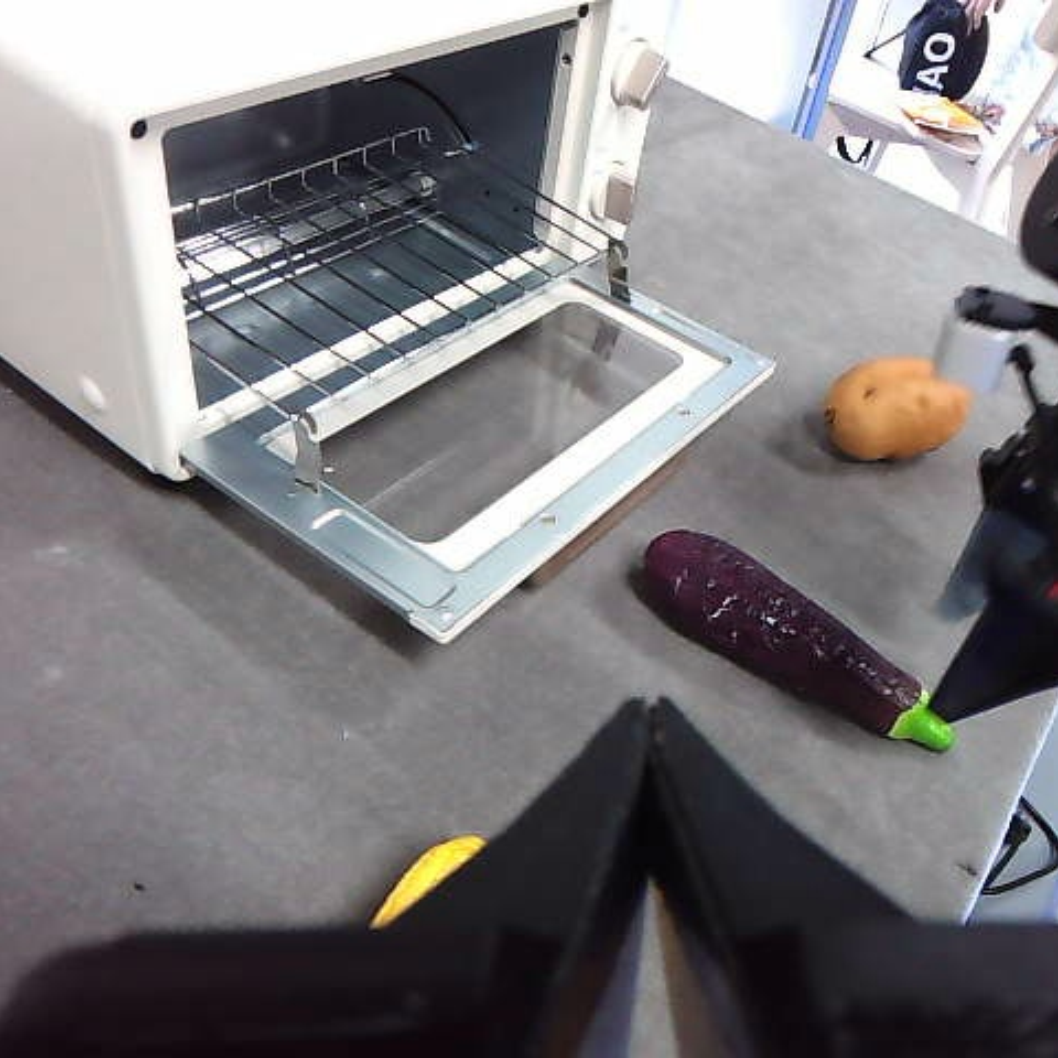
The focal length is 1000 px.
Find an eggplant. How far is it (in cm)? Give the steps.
Location: (710, 589)
Edge pixels: (648, 549), (946, 747)
Span in pixels = √((946 - 648)² + (747 - 549)²) = 358 px
True span ≈ 16.9 cm
Depth = focal length × true span / span in pixels = 1000 × 16.9 / 358 = 47.2 cm
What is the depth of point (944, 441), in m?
0.619
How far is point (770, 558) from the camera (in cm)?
54.7
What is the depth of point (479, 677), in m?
0.453
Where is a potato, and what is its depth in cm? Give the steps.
Location: (898, 417)
Edge pixels: (827, 418), (971, 398)
Span in pixels = √((971 - 827)² + (418 - 398)²) = 145 px
True span ≈ 8.9 cm
Depth = focal length × true span / span in pixels = 1000 × 8.9 / 145 = 61.4 cm
